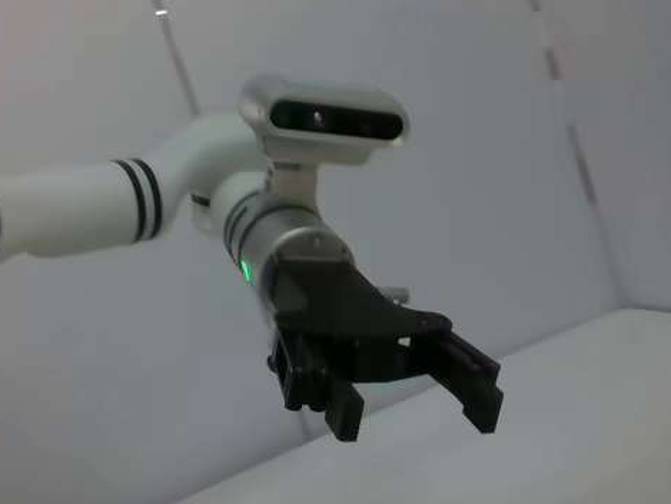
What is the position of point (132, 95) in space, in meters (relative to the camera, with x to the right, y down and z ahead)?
(-0.210, -0.162, 0.902)

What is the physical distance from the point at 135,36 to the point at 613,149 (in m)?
0.523

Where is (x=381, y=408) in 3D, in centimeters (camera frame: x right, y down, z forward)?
(5.2, 17.7, 98.1)

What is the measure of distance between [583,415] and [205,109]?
1.601 ft

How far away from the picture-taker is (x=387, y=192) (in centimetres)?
97.0

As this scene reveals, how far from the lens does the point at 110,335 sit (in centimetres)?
91.5

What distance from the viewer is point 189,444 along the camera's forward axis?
939 mm

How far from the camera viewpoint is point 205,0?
2.988 ft

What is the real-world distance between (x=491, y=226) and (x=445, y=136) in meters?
0.118

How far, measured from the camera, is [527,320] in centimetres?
101.6

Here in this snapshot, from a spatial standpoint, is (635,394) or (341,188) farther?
(341,188)

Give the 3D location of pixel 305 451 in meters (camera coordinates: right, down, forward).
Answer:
(-0.032, 0.213, 0.927)

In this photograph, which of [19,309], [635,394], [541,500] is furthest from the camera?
[19,309]

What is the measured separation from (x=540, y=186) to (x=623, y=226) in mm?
104

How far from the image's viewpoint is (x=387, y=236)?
97.4 cm

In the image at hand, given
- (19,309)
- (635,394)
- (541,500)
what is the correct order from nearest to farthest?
1. (541,500)
2. (635,394)
3. (19,309)

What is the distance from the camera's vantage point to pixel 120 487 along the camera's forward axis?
3.036 feet

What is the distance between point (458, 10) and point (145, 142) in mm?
376

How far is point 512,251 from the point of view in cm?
100.8

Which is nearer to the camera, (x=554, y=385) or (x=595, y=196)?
(x=554, y=385)

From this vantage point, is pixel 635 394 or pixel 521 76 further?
pixel 521 76

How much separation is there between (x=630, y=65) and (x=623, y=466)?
42.6cm

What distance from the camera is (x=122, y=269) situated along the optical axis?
0.913 meters
